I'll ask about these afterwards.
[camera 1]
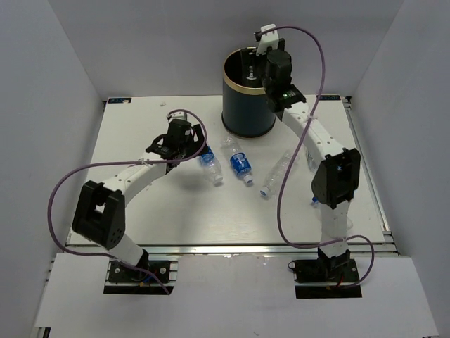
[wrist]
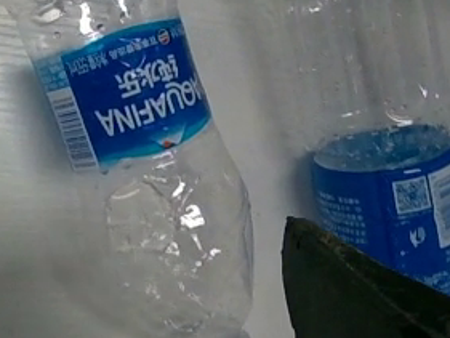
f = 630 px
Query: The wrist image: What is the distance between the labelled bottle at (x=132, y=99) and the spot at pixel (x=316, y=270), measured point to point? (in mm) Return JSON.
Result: {"value_mm": 105}
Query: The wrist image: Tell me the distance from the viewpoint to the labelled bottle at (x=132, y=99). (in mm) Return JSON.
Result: {"value_mm": 208}
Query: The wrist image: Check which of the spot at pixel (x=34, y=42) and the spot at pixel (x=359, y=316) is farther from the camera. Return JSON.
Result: {"value": "spot at pixel (x=34, y=42)"}
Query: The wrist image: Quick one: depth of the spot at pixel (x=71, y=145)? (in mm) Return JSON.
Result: {"value_mm": 221}
